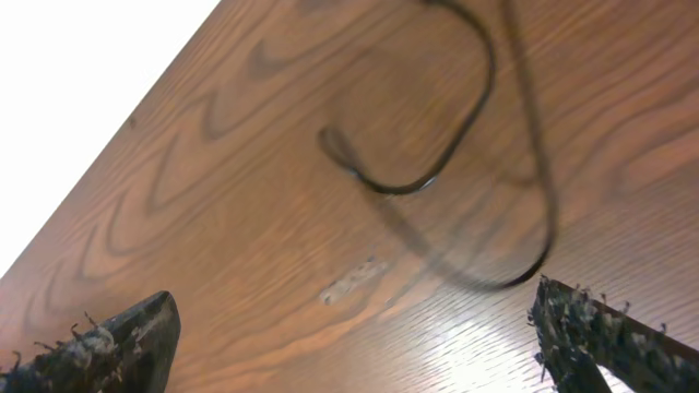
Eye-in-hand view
range to the spot at [560, 253] (millimetres) ... 270
spatial distance the spot at [667, 21] to the spot at [649, 134] (millimetres) ... 72
distance between the spot at [243, 126] and the spot at [72, 275] (millimetres) ... 390
the spot at [430, 336] range from camera (millimetres) ... 321
the spot at [560, 253] to the spot at [634, 192] dist (millimetres) ... 65
depth at the spot at [649, 134] (millimetres) ... 240
the spot at [634, 192] depth estimate (millimetres) ... 247
